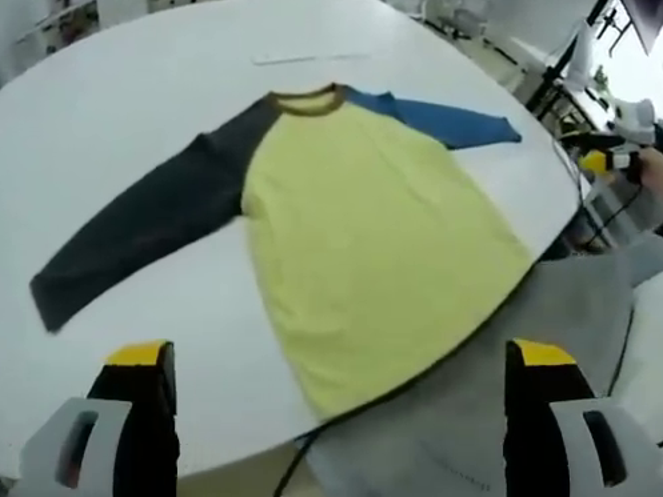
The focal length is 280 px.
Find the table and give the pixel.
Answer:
[100, 99]

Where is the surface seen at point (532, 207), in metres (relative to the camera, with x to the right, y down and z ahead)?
(0.374, -0.069, 0.426)

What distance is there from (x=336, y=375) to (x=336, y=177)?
23.7cm

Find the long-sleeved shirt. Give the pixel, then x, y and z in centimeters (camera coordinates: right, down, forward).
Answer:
[367, 219], at (4.3, -3.5, 33.7)

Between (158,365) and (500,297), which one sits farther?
(500,297)

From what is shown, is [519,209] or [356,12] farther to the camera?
[356,12]

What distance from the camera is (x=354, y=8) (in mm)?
760

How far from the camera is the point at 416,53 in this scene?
631 mm

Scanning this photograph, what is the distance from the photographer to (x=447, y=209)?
1.214 ft

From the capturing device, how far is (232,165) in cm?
33.5

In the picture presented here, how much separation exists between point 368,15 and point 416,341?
1.03 m

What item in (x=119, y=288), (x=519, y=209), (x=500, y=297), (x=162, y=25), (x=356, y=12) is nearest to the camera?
(x=119, y=288)

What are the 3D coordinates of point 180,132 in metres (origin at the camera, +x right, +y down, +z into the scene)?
(-0.225, -0.167, 0.350)

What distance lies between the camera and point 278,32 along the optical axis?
55.1 cm

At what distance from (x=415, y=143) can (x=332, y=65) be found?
0.864ft

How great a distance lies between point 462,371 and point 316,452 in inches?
7.27

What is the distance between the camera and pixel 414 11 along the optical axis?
1.73m

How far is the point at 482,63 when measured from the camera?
2727 millimetres

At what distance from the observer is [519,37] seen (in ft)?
9.15
